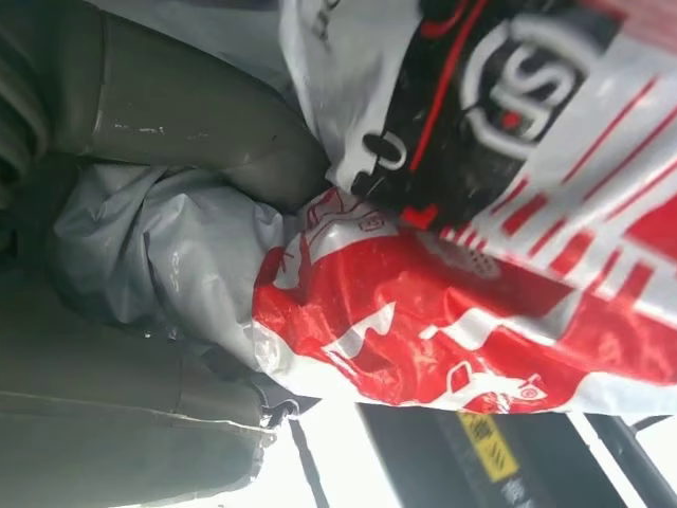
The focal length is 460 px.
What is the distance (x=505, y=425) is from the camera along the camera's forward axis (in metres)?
0.35

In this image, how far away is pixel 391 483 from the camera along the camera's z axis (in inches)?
12.86

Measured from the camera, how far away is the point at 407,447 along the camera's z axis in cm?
34.1

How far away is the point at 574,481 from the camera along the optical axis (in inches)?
12.79

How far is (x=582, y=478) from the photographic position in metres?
0.33

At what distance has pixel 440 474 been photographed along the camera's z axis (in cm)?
32.9
